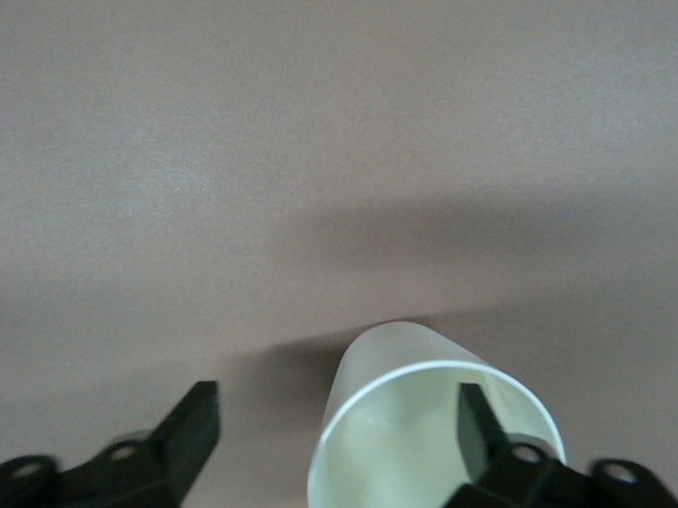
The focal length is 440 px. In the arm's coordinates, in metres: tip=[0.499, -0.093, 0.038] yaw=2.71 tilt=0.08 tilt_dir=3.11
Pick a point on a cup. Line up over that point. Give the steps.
Cup: pixel (388, 450)
Going straight down, the gripper lands at: (336, 371)
Gap right in the image ≈ 0.022 m
Gap up in the image ≈ -0.034 m
Image right, in the arm's axes = (cos(yaw), sin(yaw)) = (cos(2.71), sin(2.71)) = (-0.908, 0.418)
Image up, in the arm's axes = (-sin(yaw), cos(yaw)) = (-0.418, -0.908)
Move = gap right × image right + gap up × image up = 0.022 × (-0.908, 0.418) + (-0.034) × (-0.418, -0.908) = (-0.006, 0.040) m
Goal = tip + move = (0.499, -0.093) + (-0.006, 0.040) = (0.493, -0.053) m
Distance to move = √((-0.006)² + 0.040²) = 0.040 m
Already lined up (within 0.02 m)? 0.040 ≥ 0.02, so no
